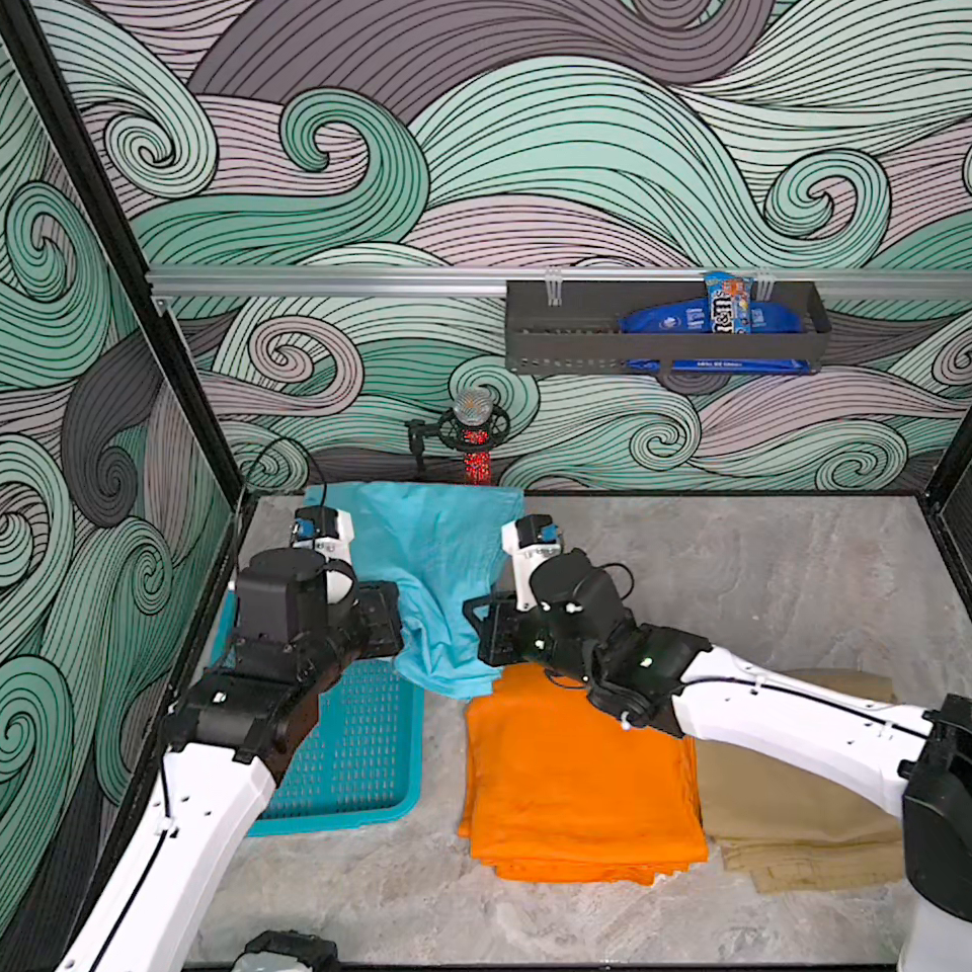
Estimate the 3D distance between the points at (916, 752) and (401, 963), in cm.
59.8
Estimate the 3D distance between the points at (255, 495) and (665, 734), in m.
0.91
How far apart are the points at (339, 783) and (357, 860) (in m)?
0.10
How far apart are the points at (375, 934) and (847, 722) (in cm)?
58.1
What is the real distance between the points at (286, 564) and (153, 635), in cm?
59.7
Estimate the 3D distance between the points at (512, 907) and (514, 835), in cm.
7.6
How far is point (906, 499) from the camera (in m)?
1.24
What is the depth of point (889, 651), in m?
1.04
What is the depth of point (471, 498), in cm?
88.6
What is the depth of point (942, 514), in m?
1.27
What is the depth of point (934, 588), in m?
1.12
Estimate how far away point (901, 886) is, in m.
0.83
